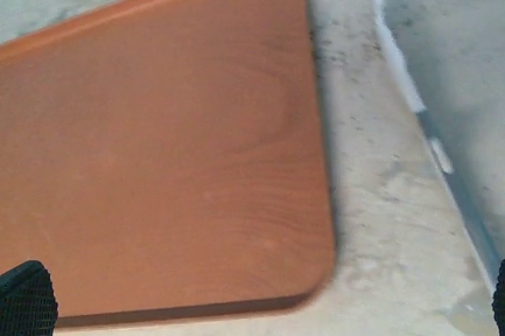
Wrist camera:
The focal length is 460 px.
**Question:** For the next grasp on the brown tray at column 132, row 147, shift left or shift right?
**Answer:** Left.

**Question:** Moving forward 0.14 m along where it's aimed, does the hand stay short of the brown tray? Yes or no?
**Answer:** Yes.

